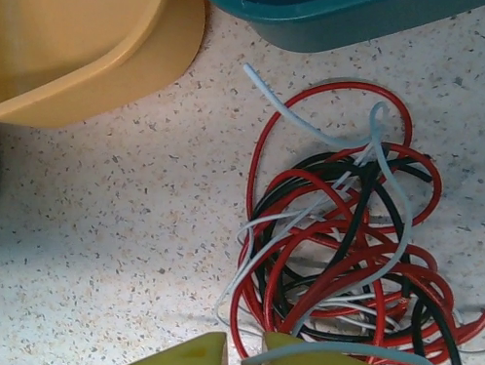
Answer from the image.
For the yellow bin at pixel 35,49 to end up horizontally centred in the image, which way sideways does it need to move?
right
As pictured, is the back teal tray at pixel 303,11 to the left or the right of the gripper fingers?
right
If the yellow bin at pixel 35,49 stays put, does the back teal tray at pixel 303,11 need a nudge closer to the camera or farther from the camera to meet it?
farther
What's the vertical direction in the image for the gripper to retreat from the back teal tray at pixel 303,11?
down
